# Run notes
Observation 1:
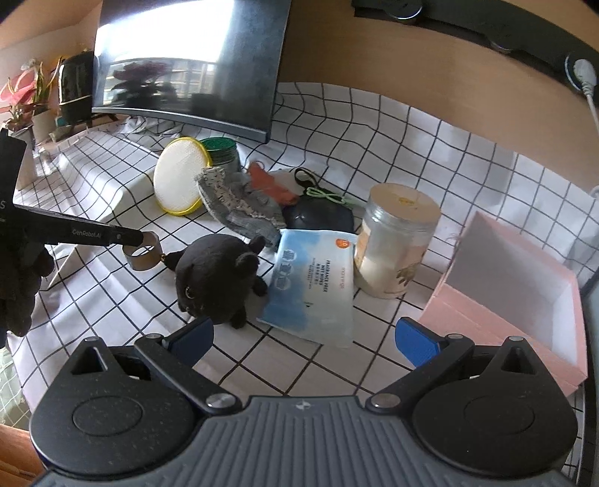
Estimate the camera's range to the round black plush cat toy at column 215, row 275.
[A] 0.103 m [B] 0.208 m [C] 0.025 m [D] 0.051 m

[B] 0.208 m

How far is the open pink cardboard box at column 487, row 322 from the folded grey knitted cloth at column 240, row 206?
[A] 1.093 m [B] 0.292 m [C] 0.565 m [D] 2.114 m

[B] 0.292 m

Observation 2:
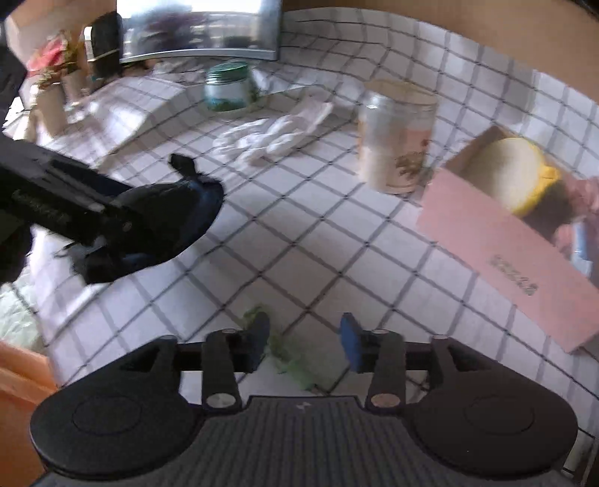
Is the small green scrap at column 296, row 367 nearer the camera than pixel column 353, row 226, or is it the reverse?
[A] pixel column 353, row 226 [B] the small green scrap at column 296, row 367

[B] the small green scrap at column 296, row 367

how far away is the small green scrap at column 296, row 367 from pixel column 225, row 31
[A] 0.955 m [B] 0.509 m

[B] 0.509 m

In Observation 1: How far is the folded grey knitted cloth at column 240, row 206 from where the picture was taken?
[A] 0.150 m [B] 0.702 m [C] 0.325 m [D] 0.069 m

[C] 0.325 m

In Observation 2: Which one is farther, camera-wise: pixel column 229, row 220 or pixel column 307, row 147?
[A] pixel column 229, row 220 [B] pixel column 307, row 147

[B] pixel column 307, row 147

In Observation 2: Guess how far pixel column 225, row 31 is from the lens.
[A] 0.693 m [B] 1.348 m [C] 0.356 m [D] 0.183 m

[C] 0.356 m

